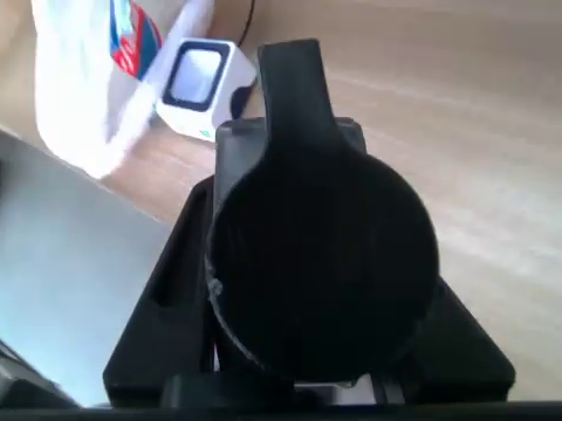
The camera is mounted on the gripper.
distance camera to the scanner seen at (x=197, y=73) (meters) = 0.47
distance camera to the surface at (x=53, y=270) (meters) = 1.52
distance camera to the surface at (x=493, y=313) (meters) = 0.35
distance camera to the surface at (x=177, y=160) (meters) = 0.52
